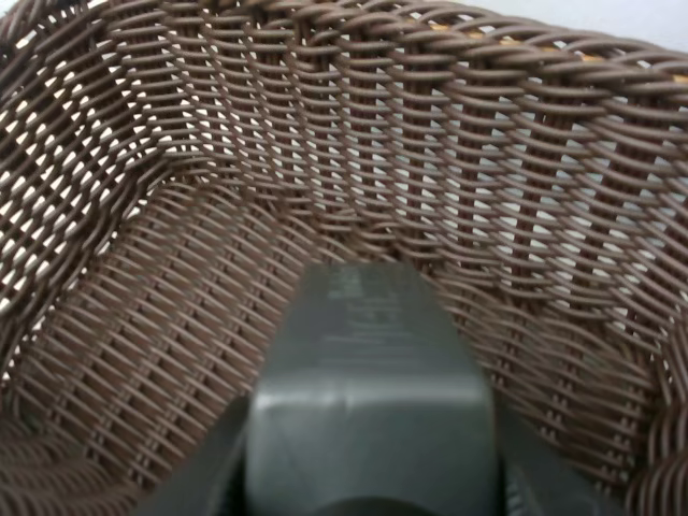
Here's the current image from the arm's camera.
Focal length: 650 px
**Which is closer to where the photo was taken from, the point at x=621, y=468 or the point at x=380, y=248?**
the point at x=621, y=468

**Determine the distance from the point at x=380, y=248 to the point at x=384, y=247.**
0.2cm

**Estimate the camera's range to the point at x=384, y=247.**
28.4cm

